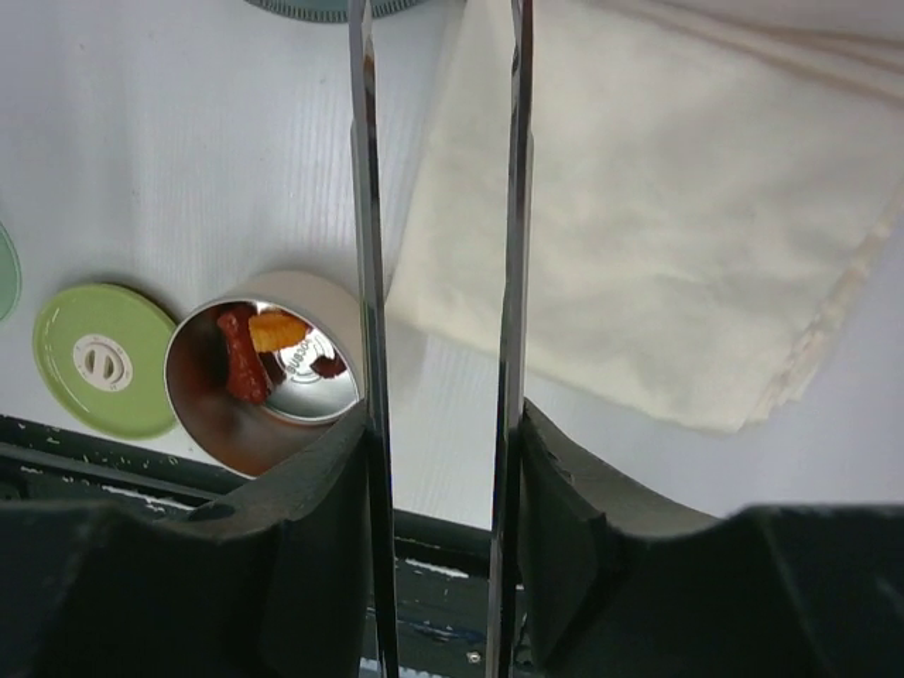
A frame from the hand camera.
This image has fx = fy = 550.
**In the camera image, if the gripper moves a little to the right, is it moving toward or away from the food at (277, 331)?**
away from

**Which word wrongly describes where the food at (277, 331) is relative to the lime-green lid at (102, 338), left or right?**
left

